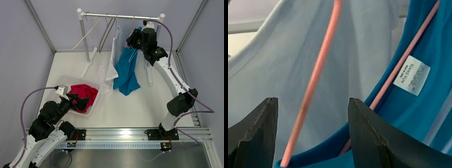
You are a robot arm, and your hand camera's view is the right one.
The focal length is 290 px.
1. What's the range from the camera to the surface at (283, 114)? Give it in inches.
10.2 in
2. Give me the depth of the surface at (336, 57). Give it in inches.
13.9 in
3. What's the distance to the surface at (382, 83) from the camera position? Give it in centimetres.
23.4 cm
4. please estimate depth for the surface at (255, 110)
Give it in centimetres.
12.4 cm
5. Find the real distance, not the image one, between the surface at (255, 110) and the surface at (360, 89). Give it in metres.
0.296 m
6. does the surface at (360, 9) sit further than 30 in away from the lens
no
